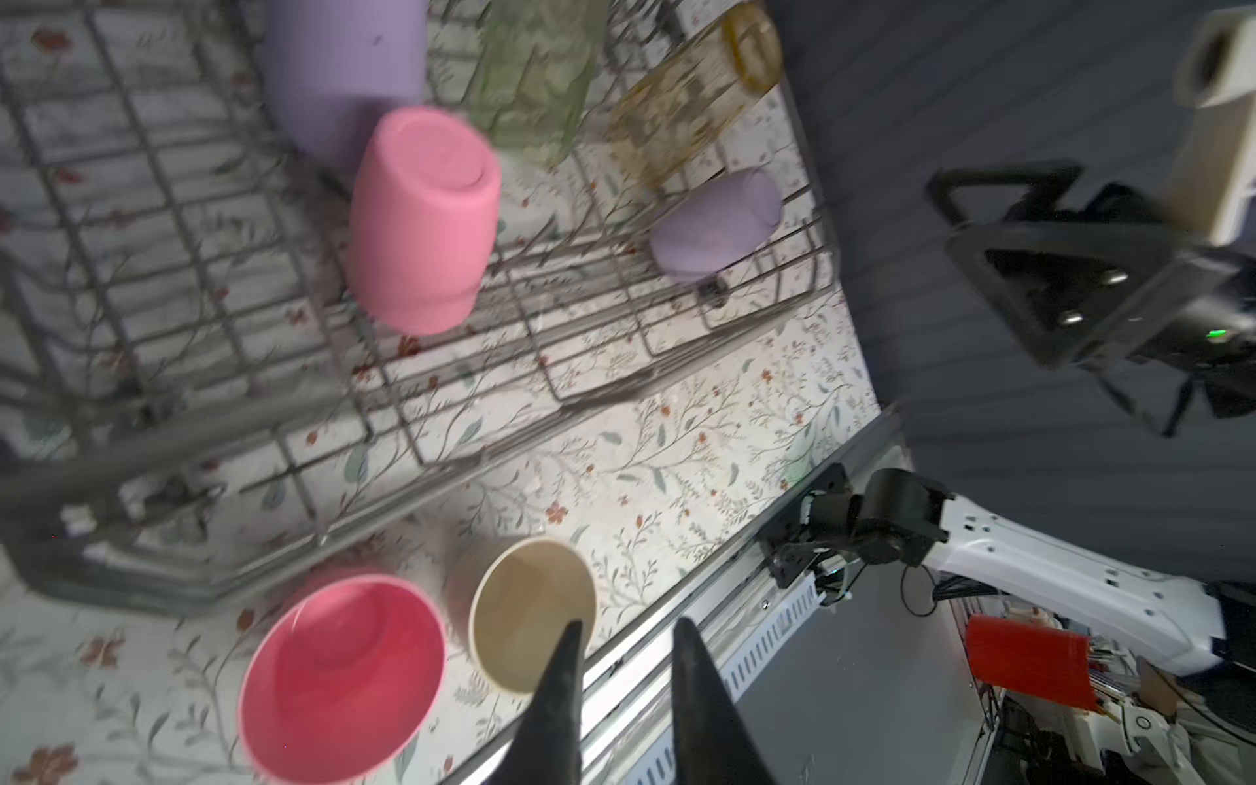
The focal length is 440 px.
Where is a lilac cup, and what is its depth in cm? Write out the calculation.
Position in the image: (713, 230)
Opposite edges: (694, 190), (739, 258)
Span in the image = √((739 − 694)² + (258 − 190)²) = 82 px
Actual span ≈ 6.8 cm
Distance from the camera = focal length × actual span / span in the image = 440 × 6.8 / 82 = 36.5 cm
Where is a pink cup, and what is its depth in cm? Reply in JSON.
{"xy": [429, 175], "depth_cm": 20.9}
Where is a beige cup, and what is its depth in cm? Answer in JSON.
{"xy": [521, 584], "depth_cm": 31.7}
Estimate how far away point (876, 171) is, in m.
0.671
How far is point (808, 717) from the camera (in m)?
0.502
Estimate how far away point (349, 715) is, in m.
0.227
